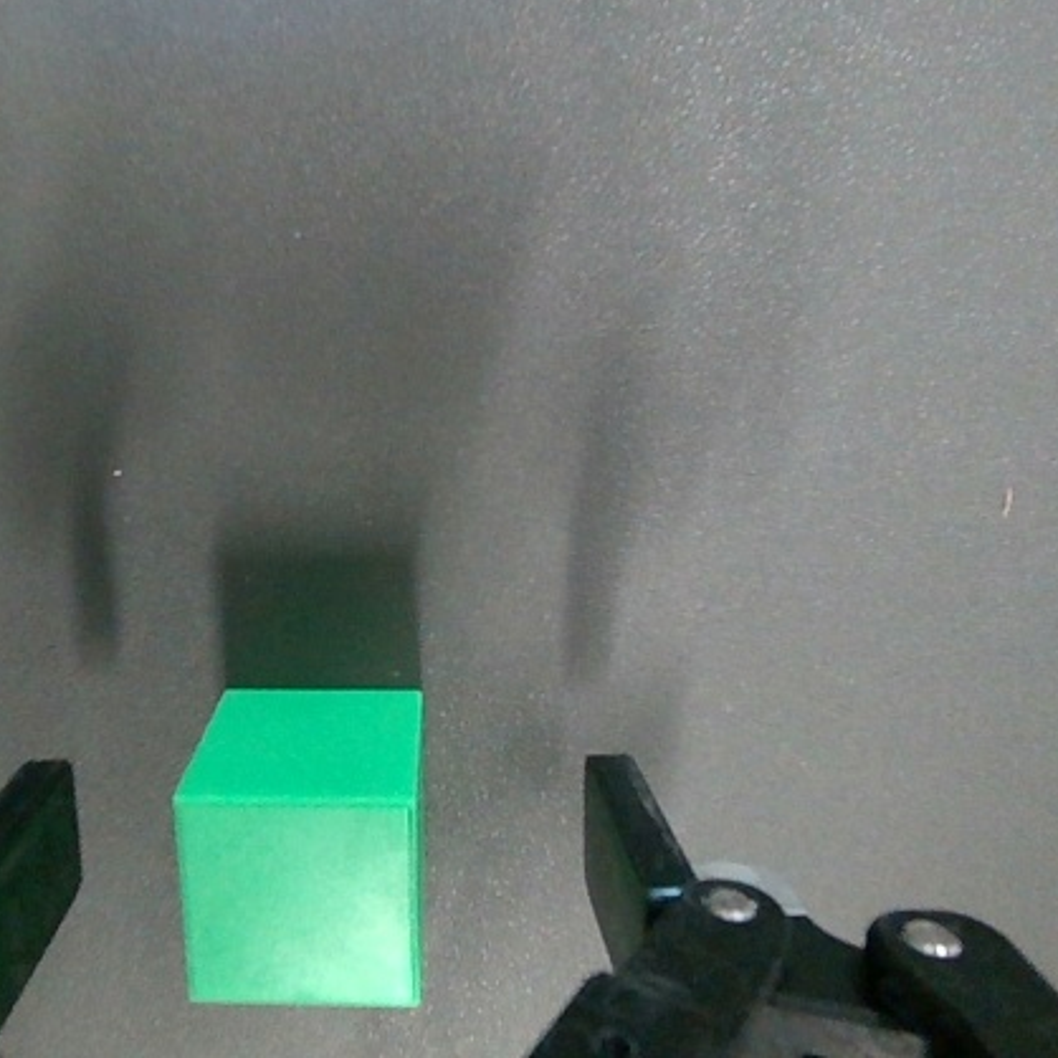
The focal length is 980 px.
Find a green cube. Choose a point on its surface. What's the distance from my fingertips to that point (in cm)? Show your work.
Where the fingertips would meet: at (333, 832), depth ≈ 16.4 cm
Green cube: at (299, 790), depth ≈ 13.6 cm
Ahead = object depth − fingertip depth = 13.6 − 16.4 = -2.8 cm
Right of the fingertips ≈ -0.3 cm
Down from the fingertips ≈ -1.6 cm
Distance = √(ahead² + right² + down²) = √((-2.8)² + (-0.3)² + (-1.6)²) = 3.2 cm
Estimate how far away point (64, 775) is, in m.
0.15
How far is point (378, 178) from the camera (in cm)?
14.5
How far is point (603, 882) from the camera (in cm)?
13.9
